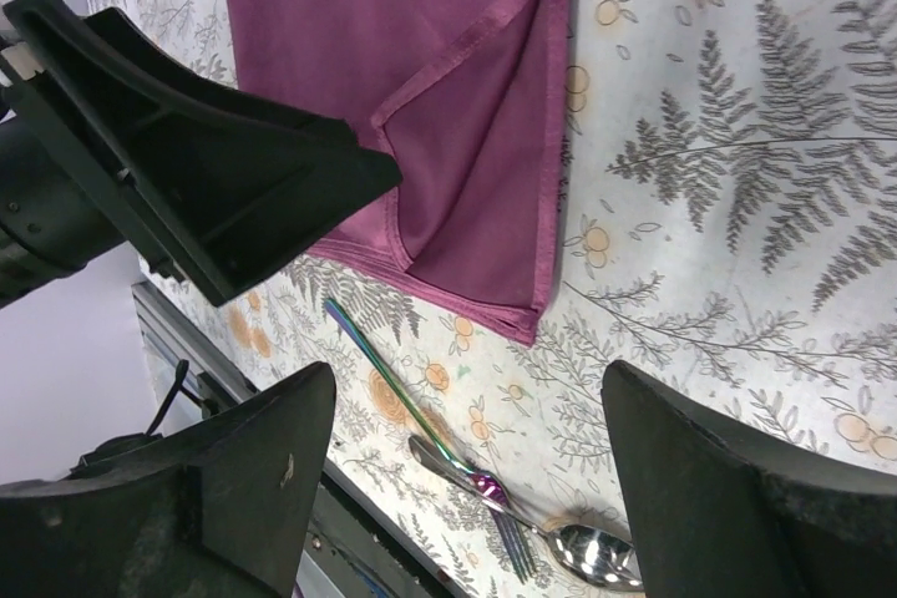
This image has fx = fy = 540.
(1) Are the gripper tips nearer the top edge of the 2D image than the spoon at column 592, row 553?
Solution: Yes
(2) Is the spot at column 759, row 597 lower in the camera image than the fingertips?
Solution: Yes
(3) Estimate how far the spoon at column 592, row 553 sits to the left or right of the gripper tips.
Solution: Right: 2.3 in
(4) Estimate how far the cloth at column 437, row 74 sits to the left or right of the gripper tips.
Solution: Left: 0.6 in
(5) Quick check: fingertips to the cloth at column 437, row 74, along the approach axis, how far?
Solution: About 5.9 in
